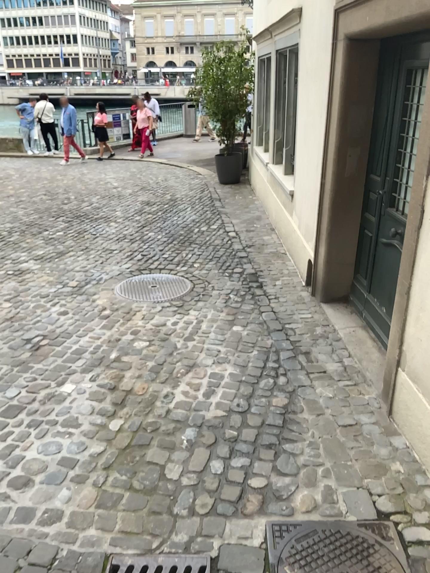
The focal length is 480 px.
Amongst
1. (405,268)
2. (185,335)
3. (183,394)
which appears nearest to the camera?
(405,268)

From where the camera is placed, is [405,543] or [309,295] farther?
[309,295]

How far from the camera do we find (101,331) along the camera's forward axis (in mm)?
3520

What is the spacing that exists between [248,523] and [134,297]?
97.5 inches

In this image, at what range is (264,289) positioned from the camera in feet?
14.1

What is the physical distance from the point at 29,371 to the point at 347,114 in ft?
9.14

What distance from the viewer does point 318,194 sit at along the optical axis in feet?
12.4

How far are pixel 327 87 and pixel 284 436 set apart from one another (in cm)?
249

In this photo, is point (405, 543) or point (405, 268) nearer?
point (405, 543)

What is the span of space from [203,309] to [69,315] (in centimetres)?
106

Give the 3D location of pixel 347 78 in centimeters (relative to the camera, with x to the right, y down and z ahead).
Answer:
(93, -142, 338)

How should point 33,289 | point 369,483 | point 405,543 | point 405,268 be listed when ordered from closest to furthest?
point 405,543 → point 369,483 → point 405,268 → point 33,289

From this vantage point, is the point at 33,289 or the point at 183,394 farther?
the point at 33,289

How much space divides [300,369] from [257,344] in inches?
15.8

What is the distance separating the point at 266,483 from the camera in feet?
7.07

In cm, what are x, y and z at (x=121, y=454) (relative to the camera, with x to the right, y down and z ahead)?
(-45, 84, 232)

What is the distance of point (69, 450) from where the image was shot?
7.66ft

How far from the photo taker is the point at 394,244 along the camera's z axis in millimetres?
3225

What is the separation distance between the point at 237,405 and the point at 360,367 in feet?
2.99

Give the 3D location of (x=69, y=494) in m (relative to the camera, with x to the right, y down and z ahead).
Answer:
(-0.62, 0.92, 2.07)

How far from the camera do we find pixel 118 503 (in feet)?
6.70

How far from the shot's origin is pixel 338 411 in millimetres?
2662

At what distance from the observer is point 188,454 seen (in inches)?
92.0
